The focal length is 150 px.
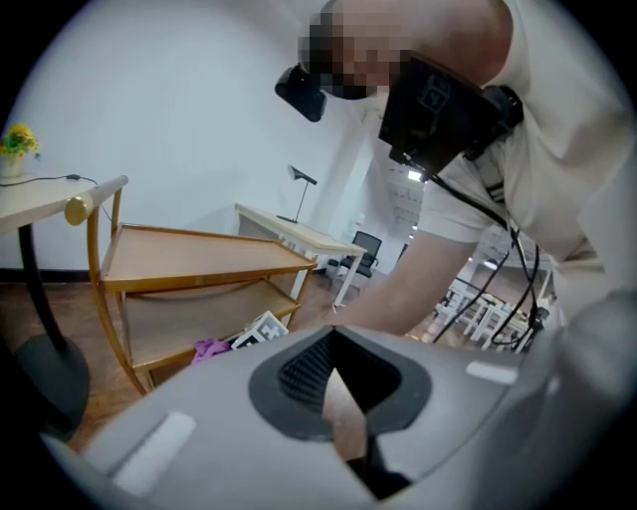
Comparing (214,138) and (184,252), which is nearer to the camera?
(184,252)

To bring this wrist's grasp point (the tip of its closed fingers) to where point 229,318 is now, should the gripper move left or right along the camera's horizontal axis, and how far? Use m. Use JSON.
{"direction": "left", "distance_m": 0.325}

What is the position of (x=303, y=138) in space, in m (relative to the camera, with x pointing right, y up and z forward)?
(-0.184, 1.185, 1.312)

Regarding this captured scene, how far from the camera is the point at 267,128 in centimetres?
100.7

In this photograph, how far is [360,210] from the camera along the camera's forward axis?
3089 millimetres

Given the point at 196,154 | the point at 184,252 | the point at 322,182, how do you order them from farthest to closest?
the point at 322,182, the point at 196,154, the point at 184,252

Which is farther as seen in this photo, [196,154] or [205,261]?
[196,154]

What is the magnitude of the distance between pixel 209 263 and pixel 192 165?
99.0cm

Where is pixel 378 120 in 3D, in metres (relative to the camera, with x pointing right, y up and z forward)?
(0.893, 2.082, 1.775)

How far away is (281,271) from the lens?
0.43 metres

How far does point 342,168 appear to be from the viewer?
6.186ft

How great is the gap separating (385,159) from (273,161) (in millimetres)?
2861

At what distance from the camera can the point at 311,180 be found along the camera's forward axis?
1.24 meters

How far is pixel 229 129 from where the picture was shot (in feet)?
2.64

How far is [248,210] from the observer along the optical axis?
3.382 ft

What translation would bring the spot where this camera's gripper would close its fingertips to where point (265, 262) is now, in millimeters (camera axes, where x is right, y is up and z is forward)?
(-179, 28, 334)

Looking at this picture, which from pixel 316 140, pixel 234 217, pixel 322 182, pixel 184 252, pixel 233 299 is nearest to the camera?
pixel 184 252

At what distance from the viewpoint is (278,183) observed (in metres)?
1.36

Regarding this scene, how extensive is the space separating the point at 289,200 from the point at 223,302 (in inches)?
51.59

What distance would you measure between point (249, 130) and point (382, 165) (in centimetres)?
299.4

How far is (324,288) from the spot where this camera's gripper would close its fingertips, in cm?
183.0

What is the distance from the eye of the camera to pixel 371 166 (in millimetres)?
2628

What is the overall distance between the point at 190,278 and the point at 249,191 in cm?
119.6

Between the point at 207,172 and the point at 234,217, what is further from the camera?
the point at 234,217

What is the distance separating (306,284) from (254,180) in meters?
1.06

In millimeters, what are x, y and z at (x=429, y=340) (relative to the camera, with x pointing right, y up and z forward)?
(1274, -1011, 1394)

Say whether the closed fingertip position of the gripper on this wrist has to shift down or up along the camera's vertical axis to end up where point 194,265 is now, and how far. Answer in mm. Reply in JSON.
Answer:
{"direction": "up", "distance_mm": 30}
